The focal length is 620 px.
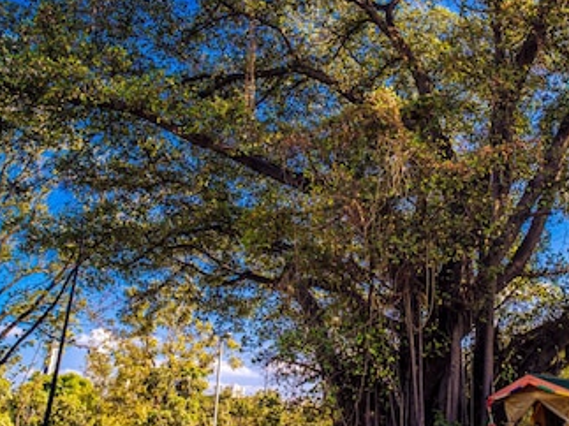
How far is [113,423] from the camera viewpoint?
83.6 ft

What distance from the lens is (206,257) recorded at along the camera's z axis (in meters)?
10.9

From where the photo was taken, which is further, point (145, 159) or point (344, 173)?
point (145, 159)

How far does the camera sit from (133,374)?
2529 centimetres

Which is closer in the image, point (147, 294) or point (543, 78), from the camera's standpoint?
point (543, 78)

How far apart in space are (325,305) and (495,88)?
3737 millimetres

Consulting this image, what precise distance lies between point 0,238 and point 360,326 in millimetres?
15128

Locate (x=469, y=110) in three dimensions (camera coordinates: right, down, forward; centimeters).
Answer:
(266, -148, 858)

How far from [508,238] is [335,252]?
7.84 feet

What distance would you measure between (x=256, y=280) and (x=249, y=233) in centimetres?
319

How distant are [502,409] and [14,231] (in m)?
14.4

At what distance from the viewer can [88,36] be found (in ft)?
29.8

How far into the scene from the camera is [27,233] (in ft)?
37.1

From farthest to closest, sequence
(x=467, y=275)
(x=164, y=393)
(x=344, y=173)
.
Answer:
(x=164, y=393) → (x=467, y=275) → (x=344, y=173)

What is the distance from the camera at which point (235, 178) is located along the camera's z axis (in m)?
9.77

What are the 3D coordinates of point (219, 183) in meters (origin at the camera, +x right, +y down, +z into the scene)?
(-0.97, -0.45, 9.62)

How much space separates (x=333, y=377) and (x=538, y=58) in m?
5.56

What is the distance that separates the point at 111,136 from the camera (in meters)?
9.20

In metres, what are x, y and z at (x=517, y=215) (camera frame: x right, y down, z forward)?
(3.11, 0.04, 7.94)

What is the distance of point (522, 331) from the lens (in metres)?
9.30

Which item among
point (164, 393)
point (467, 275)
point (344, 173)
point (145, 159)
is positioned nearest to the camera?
point (344, 173)

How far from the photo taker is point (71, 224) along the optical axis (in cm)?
1045

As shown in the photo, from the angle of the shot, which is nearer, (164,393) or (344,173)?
(344,173)
